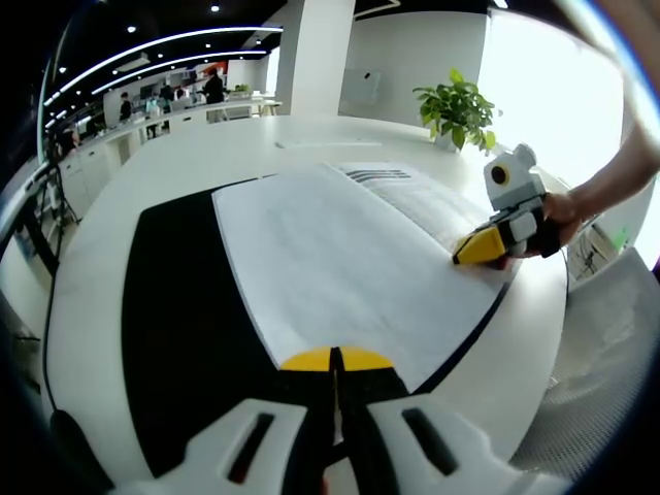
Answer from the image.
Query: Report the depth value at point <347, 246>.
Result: 192 millimetres.
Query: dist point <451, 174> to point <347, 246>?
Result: 417 millimetres.
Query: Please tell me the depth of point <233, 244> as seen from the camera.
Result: 182 millimetres.
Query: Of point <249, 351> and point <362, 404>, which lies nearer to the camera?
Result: Point <362, 404>.
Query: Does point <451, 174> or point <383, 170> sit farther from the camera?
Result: Point <451, 174>.
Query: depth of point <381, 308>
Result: 146 millimetres.
